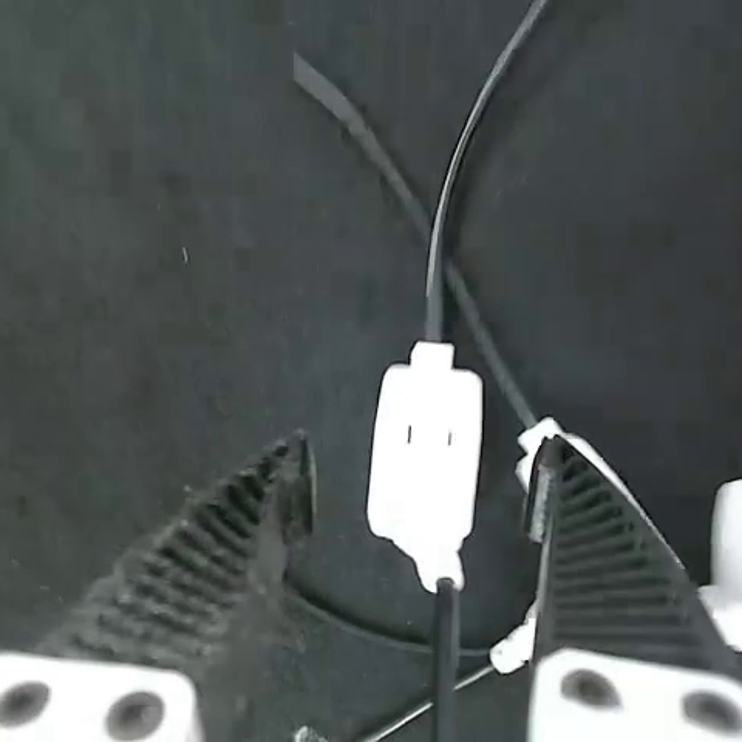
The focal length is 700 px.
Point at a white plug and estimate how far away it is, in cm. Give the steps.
Location: (430, 408)
Edge pixels: (371, 461), (479, 472)
Size in pixels = sqrt((479 - 371)^2 + (472 - 461)^2) = 109 px
Actual size ≈ 3.2 cm
Depth = focal length * actual size / size in pixels = 700 * 3.2 / 109 = 20.6 cm
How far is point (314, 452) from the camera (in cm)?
22.3
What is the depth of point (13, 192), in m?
0.217
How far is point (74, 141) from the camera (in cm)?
21.7
